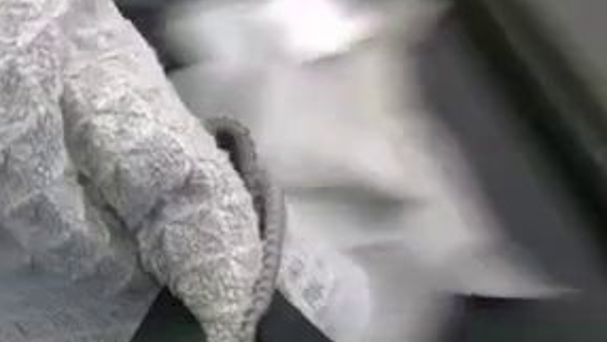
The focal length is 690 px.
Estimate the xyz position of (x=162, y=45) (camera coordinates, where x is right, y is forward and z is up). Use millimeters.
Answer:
(-83, 391, 72)

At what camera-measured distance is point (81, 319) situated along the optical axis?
0.113 m

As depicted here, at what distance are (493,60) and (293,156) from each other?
0.677 feet

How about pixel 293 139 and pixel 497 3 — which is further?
pixel 497 3

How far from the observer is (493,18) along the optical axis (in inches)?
19.00

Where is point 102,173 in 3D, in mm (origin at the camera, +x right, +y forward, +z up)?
(-31, 101, 0)

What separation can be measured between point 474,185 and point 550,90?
0.090 meters

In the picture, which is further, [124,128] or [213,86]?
[213,86]

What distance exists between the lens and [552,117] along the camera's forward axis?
0.469m

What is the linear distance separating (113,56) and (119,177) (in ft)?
0.075

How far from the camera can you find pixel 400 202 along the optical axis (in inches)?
13.64

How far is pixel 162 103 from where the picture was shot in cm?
10.9

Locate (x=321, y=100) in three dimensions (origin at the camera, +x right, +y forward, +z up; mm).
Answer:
(7, 355, 35)

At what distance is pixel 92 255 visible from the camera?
0.345 feet

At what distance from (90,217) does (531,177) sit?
385 mm

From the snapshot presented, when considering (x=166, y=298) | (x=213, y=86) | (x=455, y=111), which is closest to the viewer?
(x=166, y=298)

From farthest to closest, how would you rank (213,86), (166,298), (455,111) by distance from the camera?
1. (455,111)
2. (213,86)
3. (166,298)

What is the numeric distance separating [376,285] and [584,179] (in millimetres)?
183

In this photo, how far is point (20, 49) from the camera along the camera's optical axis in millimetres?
99

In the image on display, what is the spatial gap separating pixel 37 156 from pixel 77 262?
0.75 inches

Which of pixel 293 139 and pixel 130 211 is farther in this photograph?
pixel 293 139

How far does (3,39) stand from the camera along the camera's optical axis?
0.098 metres

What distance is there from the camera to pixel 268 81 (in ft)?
1.142
